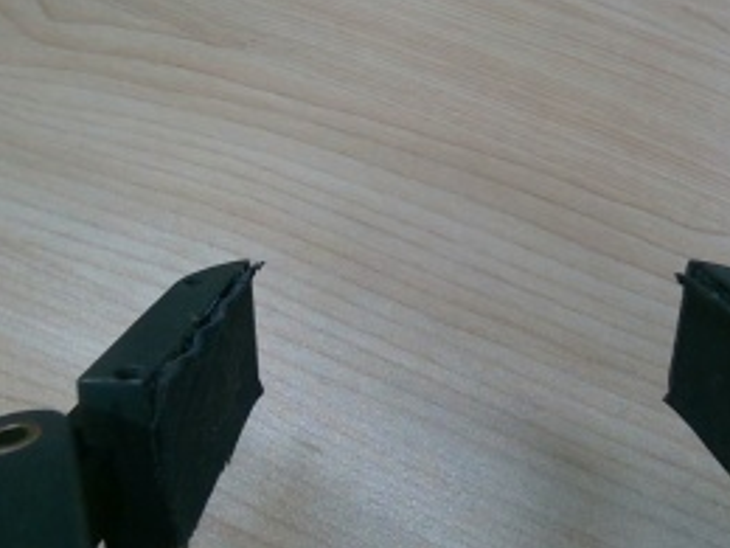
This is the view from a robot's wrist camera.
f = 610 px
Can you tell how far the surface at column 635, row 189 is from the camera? About 16.1 cm from the camera.
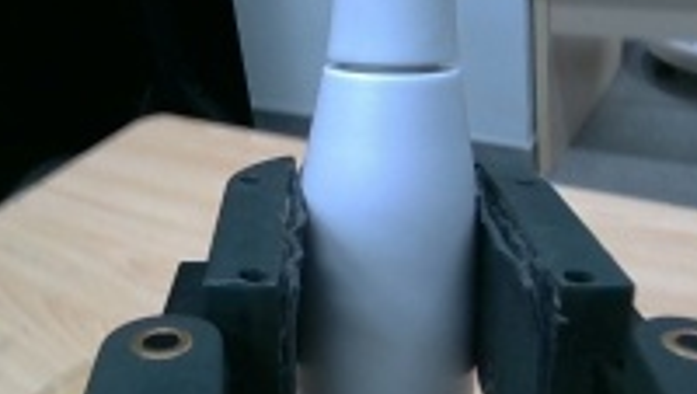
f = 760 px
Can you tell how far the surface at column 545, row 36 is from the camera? About 142.8 cm from the camera.
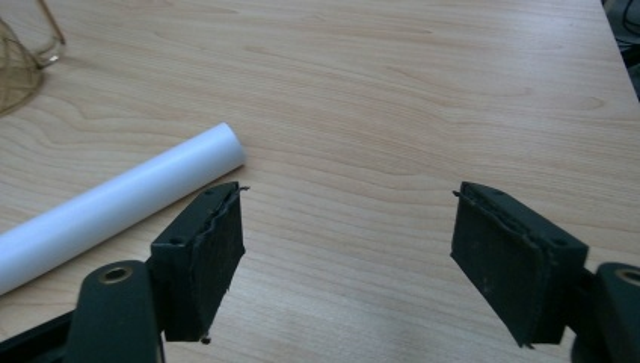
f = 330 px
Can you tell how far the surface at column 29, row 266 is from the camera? About 14.7 cm from the camera.
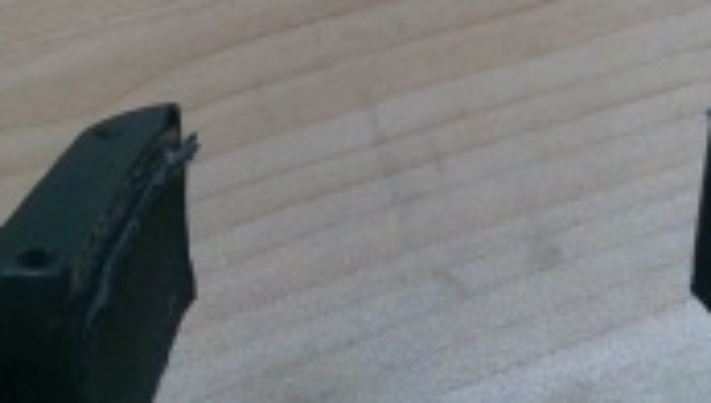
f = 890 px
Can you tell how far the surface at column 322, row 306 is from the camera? About 14.8 cm from the camera.
